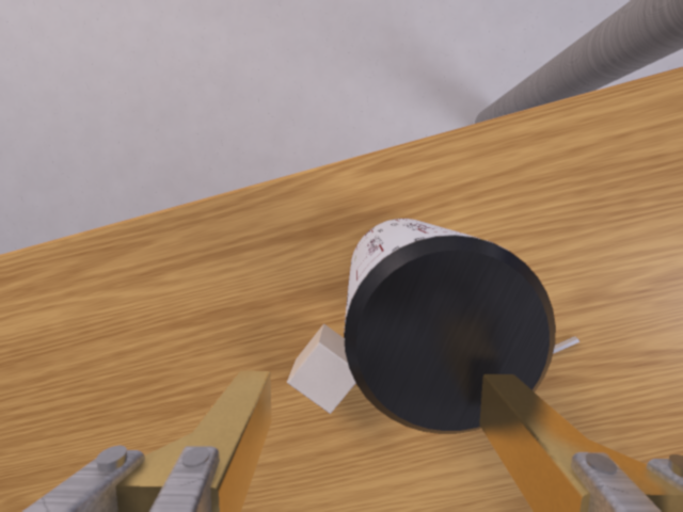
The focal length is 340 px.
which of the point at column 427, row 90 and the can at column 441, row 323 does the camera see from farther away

point at column 427, row 90

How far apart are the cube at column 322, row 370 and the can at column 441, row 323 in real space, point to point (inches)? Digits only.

4.6

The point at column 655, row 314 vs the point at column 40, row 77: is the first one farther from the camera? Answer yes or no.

No.

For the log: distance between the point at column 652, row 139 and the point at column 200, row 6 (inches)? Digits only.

47.5

